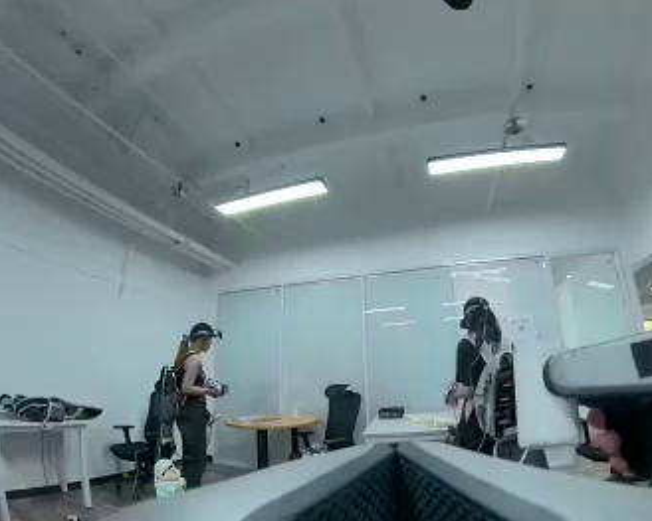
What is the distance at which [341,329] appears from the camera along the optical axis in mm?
3286

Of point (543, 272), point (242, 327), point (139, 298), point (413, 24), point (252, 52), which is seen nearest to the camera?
point (413, 24)

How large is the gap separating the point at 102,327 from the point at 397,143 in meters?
3.557

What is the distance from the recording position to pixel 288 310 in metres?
3.634

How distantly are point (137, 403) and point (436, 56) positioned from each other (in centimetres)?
442.6

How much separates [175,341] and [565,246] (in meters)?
4.698

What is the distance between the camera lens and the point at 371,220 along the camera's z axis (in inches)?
141.50

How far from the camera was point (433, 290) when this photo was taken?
3046 millimetres

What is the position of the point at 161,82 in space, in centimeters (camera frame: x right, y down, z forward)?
(-156.3, -165.4, 252.2)

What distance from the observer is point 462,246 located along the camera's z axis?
3075 mm

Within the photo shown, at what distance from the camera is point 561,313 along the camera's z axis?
2.427 m

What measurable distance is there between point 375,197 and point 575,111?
2.378 metres

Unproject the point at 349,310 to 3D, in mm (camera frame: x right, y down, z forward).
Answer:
(260, 557, 3331)

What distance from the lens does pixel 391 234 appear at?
3.441 meters

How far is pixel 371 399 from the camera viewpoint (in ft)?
9.536

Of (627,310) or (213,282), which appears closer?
(627,310)

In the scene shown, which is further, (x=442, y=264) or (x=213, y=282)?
(x=213, y=282)

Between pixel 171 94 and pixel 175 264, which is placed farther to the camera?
pixel 175 264

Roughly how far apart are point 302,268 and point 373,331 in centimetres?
120.9

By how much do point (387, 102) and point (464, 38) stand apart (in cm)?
91.1

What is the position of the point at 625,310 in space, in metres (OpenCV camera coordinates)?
(3.056, 0.455, 2.143)

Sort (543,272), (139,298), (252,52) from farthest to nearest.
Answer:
1. (139,298)
2. (543,272)
3. (252,52)

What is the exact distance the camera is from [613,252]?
7.767ft
